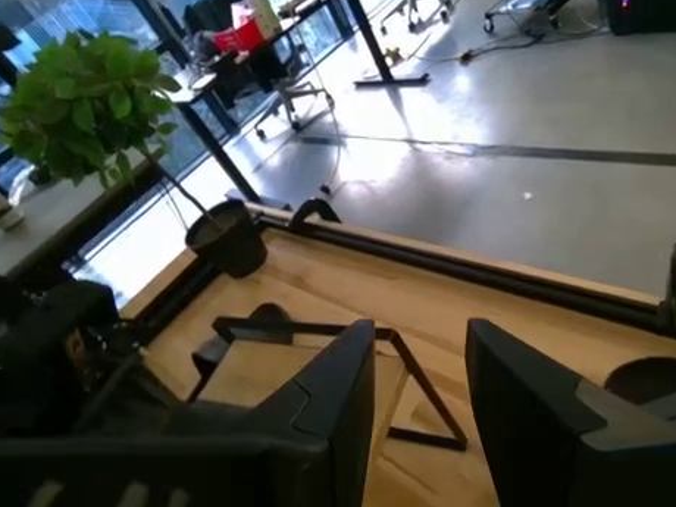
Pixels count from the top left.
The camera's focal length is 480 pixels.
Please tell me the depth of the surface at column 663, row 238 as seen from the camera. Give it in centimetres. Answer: roughly 146 cm
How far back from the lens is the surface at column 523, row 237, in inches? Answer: roughly 70 in
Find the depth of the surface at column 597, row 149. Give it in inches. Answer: roughly 75 in
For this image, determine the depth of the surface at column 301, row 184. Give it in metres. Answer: roughly 2.97 m
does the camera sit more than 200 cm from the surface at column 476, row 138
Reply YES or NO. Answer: YES
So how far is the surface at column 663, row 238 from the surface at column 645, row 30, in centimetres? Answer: roughly 151 cm
